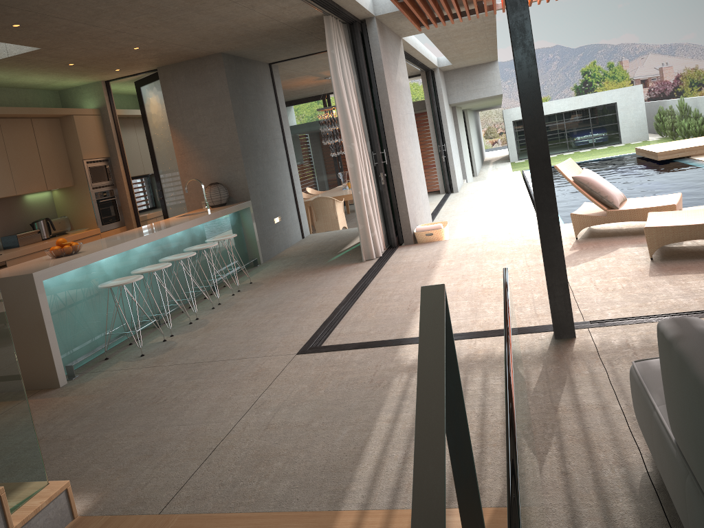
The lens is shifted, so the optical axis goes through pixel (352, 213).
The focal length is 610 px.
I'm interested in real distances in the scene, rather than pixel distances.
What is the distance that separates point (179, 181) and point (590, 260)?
594 cm

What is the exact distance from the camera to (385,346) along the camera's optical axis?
4.22 metres

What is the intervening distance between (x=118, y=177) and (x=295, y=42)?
3.26 m

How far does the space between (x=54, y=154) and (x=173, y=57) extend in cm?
206

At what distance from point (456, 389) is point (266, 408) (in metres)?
2.04

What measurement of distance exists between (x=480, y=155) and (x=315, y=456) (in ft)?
105

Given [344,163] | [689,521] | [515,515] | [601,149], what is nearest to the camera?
[515,515]

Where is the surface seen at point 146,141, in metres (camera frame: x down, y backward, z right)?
(-1.20, -10.24, -3.47)

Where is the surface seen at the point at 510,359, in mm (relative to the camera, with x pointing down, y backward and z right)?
(269, -1118, 292)

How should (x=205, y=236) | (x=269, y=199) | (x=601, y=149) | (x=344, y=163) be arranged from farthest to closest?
(x=601, y=149) → (x=344, y=163) → (x=269, y=199) → (x=205, y=236)

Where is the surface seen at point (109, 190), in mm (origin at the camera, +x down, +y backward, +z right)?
(-331, -8775, -3500)

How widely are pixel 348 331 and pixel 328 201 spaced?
6628 millimetres

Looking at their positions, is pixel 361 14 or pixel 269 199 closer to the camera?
pixel 361 14

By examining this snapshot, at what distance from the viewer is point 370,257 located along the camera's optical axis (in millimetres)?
7368

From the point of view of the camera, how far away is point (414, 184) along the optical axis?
8.82m

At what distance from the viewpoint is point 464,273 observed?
5.97 metres

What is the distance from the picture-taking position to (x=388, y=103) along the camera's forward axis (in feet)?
25.7

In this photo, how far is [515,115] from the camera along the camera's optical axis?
31759 millimetres

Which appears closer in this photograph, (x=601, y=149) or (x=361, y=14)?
(x=361, y=14)

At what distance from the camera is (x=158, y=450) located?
10.6ft

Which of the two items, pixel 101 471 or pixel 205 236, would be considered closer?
pixel 101 471

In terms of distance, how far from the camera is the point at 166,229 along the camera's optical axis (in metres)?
6.32

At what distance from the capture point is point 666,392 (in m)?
1.77
